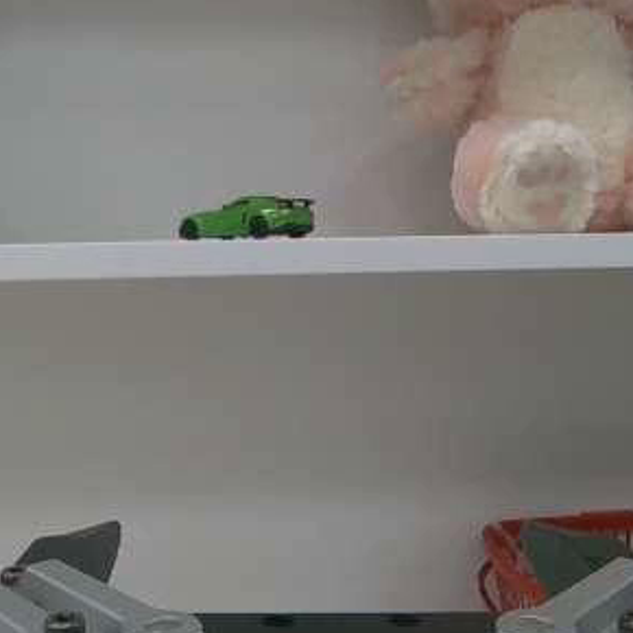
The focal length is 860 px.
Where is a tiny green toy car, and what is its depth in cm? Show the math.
Pixel: (247, 217)
Edge pixels: (184, 217), (313, 217)
Span in pixels = 313 - 184 = 129 px
Actual span ≈ 7.7 cm
Depth = focal length · actual span / span in pixels = 860 · 7.7 / 129 = 51.3 cm
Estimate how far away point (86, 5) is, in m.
0.645
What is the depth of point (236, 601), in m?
0.708
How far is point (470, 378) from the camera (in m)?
0.702
